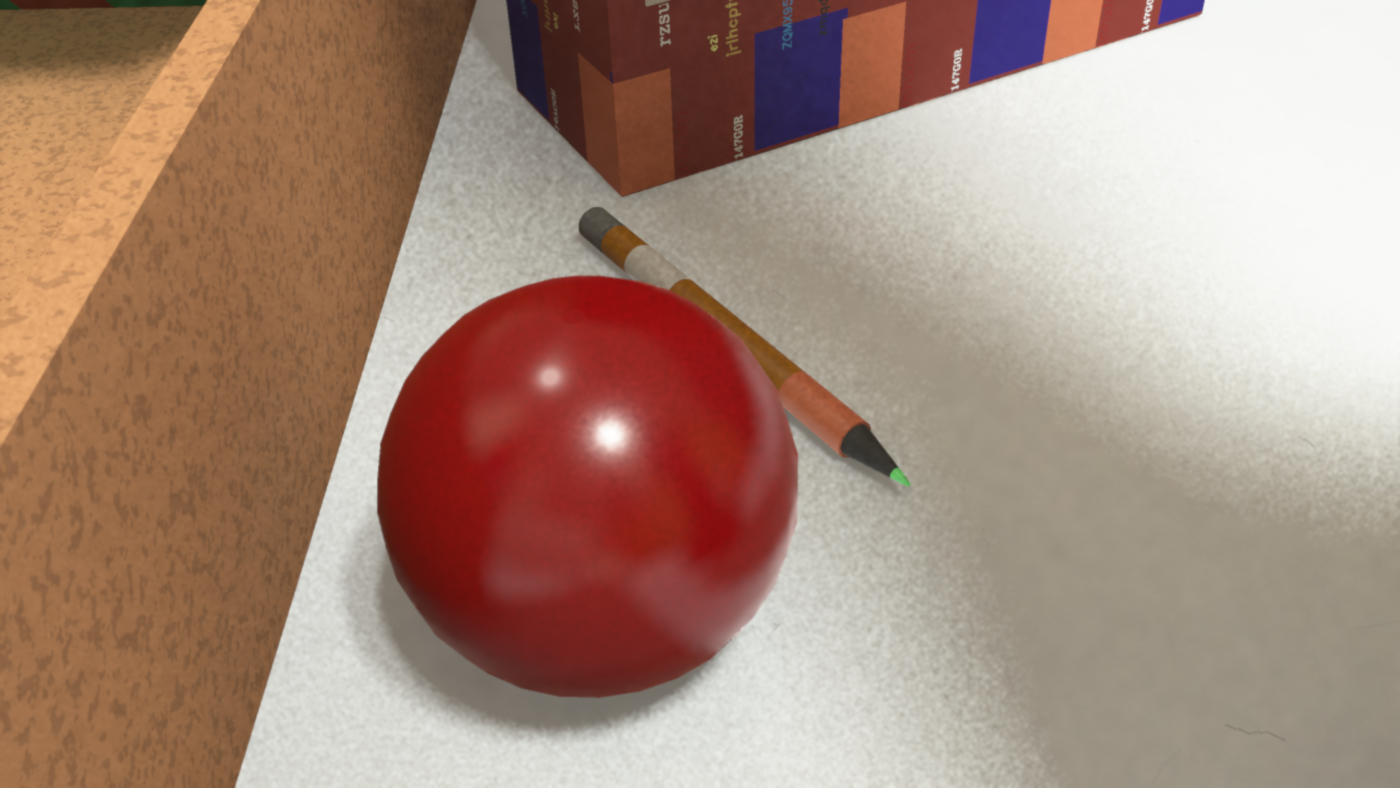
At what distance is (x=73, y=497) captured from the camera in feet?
0.474

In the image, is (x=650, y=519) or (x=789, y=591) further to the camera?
(x=789, y=591)

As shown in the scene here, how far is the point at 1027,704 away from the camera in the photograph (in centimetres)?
19.7

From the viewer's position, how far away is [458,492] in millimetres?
167

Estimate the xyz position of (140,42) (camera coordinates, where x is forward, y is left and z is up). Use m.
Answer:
(0.358, 0.142, 0.089)

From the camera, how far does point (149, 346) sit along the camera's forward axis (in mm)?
164

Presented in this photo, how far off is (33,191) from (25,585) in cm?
19.6

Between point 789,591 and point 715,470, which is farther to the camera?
point 789,591

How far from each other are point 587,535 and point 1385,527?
5.25 inches

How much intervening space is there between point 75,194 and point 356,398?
0.098 m

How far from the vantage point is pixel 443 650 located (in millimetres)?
207

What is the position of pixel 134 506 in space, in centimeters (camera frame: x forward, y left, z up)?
(15.9, 6.4, -1.3)

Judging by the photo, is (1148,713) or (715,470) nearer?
(715,470)

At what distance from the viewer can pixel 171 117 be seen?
0.178 m

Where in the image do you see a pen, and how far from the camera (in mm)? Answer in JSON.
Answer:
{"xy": [779, 367], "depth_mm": 244}

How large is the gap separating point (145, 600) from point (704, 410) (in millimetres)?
68

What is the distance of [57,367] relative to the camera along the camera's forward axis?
5.57 inches

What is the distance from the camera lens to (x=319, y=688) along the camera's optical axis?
20.2cm
